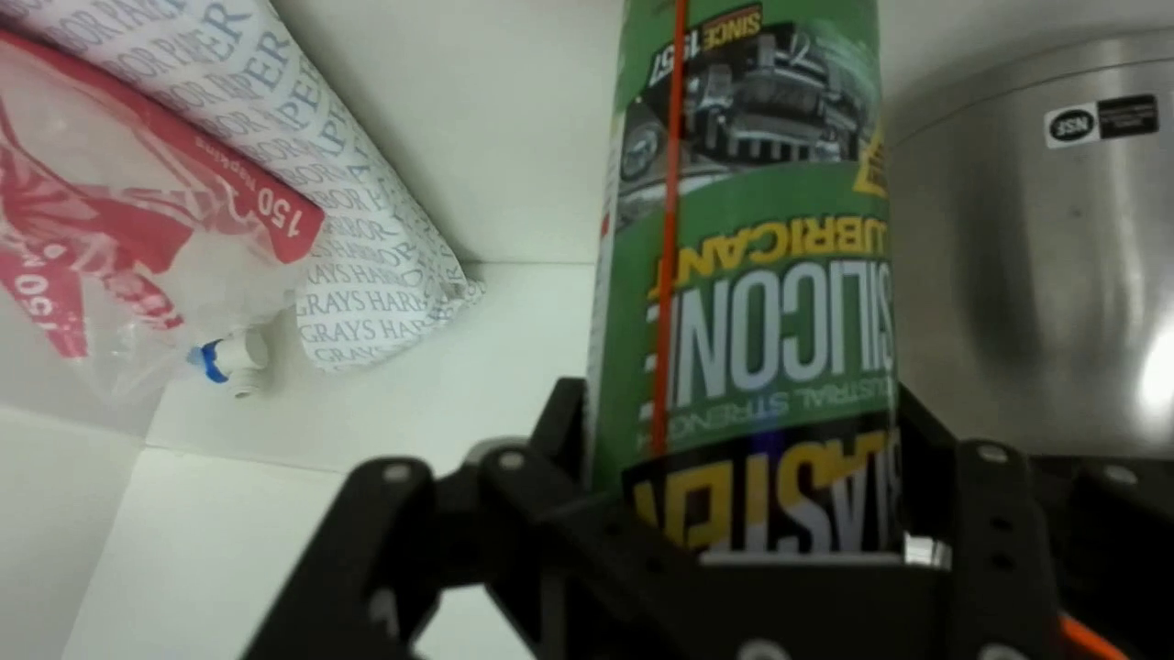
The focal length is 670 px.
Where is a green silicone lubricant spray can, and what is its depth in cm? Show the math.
Pixel: (770, 220)
Edge pixels: (595, 281), (891, 281)
Apparent size = 891 - 595 = 296 px
True size ≈ 5.8 cm
Depth = focal length * true size / apparent size = 670 * 5.8 / 296 = 13.1 cm
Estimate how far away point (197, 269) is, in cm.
25.7
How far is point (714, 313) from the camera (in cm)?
12.0
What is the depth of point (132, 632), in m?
0.45
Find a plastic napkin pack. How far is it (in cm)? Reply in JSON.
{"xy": [120, 211], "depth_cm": 22.6}
